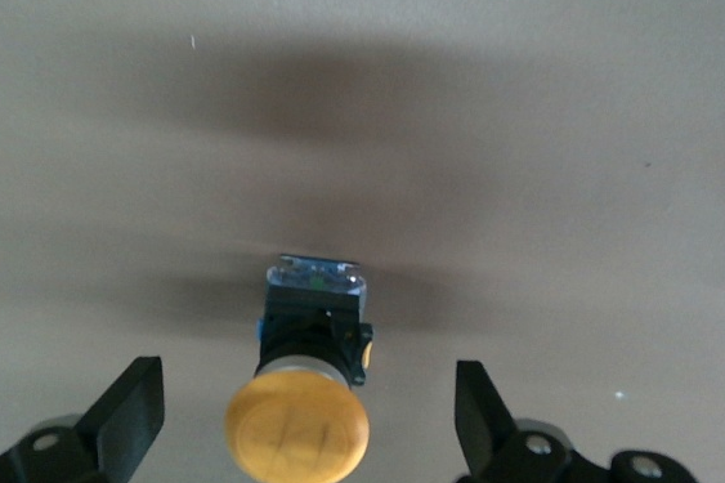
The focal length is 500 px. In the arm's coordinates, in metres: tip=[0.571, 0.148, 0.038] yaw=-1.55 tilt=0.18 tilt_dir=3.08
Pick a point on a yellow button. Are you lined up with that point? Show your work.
Yellow button: at (299, 432)
Where the gripper would land: (314, 372)
Gap right in the picture ≈ -0.001 m
Gap up in the picture ≈ 0.008 m (measured in the arm's xy plane; from this camera angle, the point appears below the landing spot)
Picture right, in the arm's axes = (cos(yaw), sin(yaw)) = (cos(-1.55), sin(-1.55)) = (0.021, -1.000)
Picture up, in the arm's axes = (-sin(yaw), cos(yaw)) = (1.000, 0.021)
Move = gap right × picture right + gap up × picture up = -0.001 × (0.021, -1.000) + 0.008 × (1.000, 0.021) = (0.008, 0.001) m
Goal = tip + move = (0.571, 0.148) + (0.008, 0.001) = (0.579, 0.149) m
Distance to move = √(0.008² + 0.001²) = 0.008 m
Lined up (within 0.02 m)? 0.008 < 0.02, so yes
